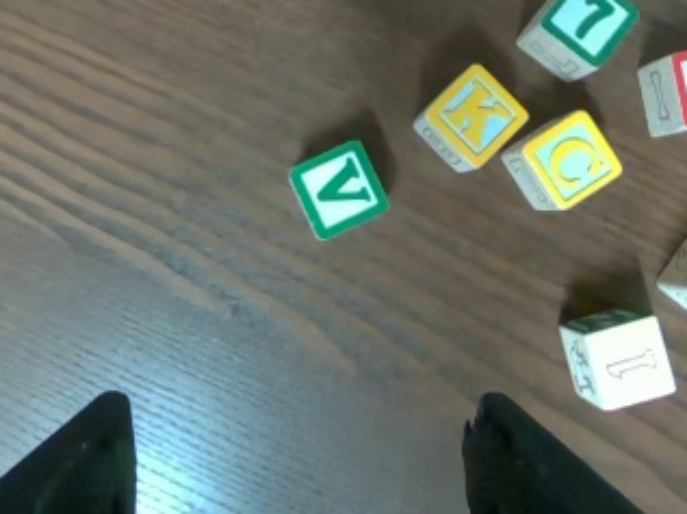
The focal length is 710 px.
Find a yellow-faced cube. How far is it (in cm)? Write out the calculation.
Pixel: (471, 120)
Endpoints: (439, 152), (502, 89)
Size in the image = √((502 − 439)² + (152 − 89)²) = 89 px
Actual size ≈ 3.4 cm
Depth = focal length × actual size ÷ size in the image = 710 × 3.4 ÷ 89 = 27.1 cm
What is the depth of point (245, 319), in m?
0.297
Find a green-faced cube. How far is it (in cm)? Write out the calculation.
Pixel: (336, 183)
Endpoints: (302, 207), (374, 173)
Size in the image = √((374 − 302)² + (207 − 173)²) = 80 px
Actual size ≈ 3.1 cm
Depth = focal length × actual size ÷ size in the image = 710 × 3.1 ÷ 80 = 27.5 cm
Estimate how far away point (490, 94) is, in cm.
27.1
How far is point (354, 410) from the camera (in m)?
0.295
